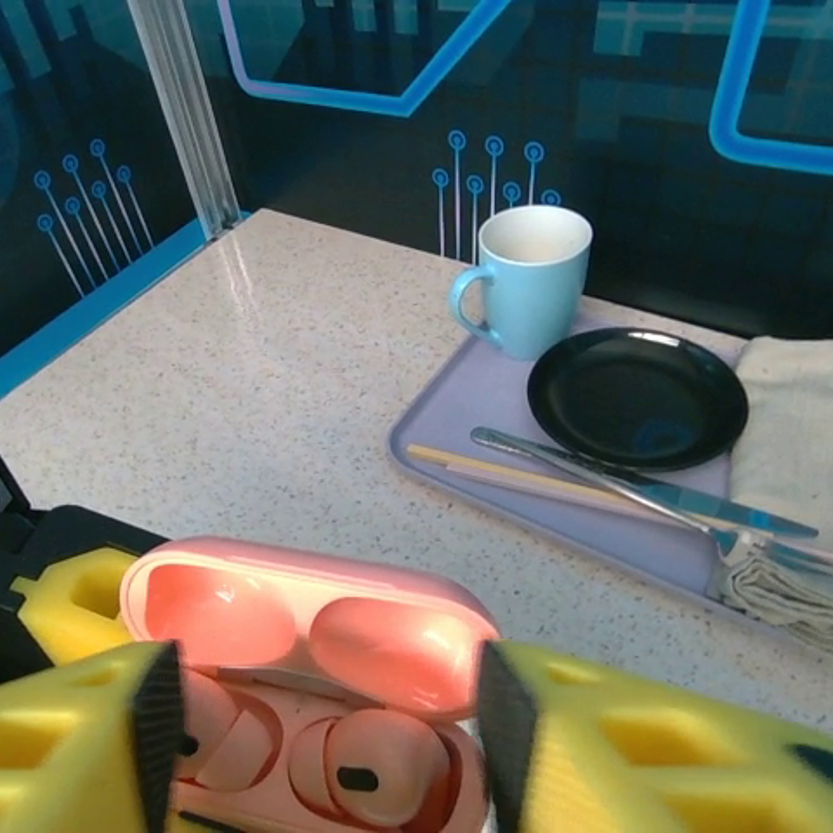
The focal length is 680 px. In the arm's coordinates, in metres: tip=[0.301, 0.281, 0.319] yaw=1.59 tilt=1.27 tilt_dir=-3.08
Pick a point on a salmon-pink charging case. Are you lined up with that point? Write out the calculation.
Salmon-pink charging case: pixel (309, 637)
Where the gripper would land if lowered vertically: (341, 713)
Gap right in the picture ~ -0.003 m
Gap up in the picture ~ 0.009 m
Picture right, in the arm's axes = (cos(yaw), sin(yaw)) = (cos(1.59), sin(1.59)) = (-0.019, 1.000)
Picture up, in the arm's axes = (-sin(yaw), cos(yaw)) = (-1.000, -0.019)
Move = gap right * picture right + gap up * picture up = -0.003 * (-0.019, 1.000) + 0.009 * (-1.000, -0.019) = (-0.009, -0.003) m
New position = tip + move = (0.301, 0.281) + (-0.009, -0.003) = (0.292, 0.278) m
Distance to move = sqrt((-0.009)**2 + (-0.003)**2) = 0.009 m
Lined up (within 0.02 m)? 0.009 < 0.02, so yes
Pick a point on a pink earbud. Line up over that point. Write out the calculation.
Pink earbud: pixel (382, 776)
Where the gripper would land if lowered vertically: (341, 713)
Gap right in the picture ~ 0.006 m
Gap up in the picture ~ -0.008 m
Picture right, in the arm's axes = (cos(yaw), sin(yaw)) = (cos(1.59), sin(1.59)) = (-0.019, 1.000)
Picture up, in the arm's axes = (-sin(yaw), cos(yaw)) = (-1.000, -0.019)
Move = gap right * picture right + gap up * picture up = 0.006 * (-0.019, 1.000) + (-0.008) * (-1.000, -0.019) = (0.008, 0.006) m
New position = tip + move = (0.301, 0.281) + (0.008, 0.006) = (0.309, 0.287) m
Distance to move = sqrt(0.008**2 + 0.006**2) = 0.010 m
Lined up before moving (within 0.02 m)? 0.010 < 0.02, so yes
